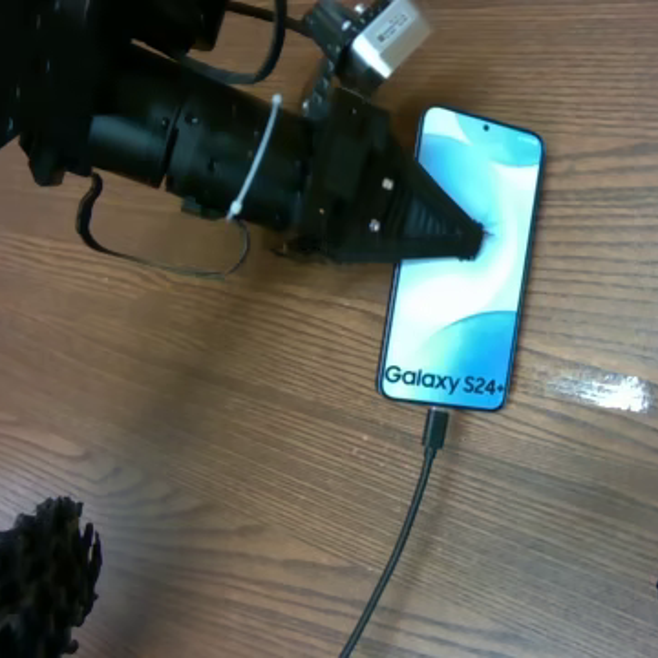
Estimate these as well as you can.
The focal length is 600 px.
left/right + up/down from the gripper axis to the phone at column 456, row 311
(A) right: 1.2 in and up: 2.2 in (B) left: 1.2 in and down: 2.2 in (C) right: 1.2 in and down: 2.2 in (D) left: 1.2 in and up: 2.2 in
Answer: (C)
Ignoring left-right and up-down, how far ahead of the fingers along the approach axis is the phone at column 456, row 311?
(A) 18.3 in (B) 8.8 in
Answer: (B)
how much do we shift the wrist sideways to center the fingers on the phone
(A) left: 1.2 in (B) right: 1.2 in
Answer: (B)
